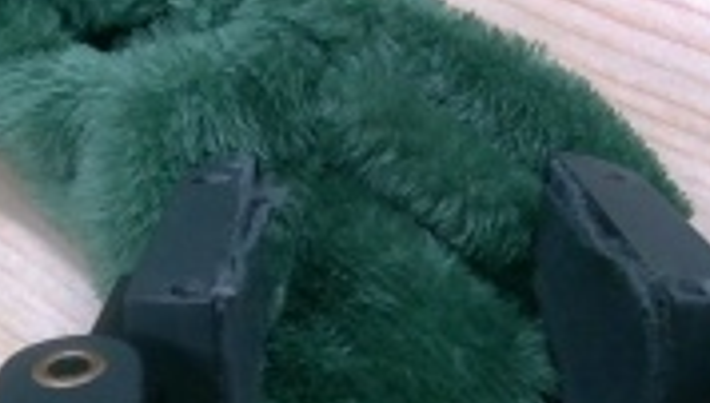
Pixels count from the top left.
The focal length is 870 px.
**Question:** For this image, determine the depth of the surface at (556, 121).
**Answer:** 9.8cm

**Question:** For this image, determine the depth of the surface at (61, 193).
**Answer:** 11.6cm

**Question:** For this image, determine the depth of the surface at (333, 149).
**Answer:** 10.4cm

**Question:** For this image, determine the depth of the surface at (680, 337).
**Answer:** 7.1cm

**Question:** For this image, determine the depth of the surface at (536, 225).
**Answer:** 9.5cm

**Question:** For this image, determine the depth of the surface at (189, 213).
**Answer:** 8.3cm

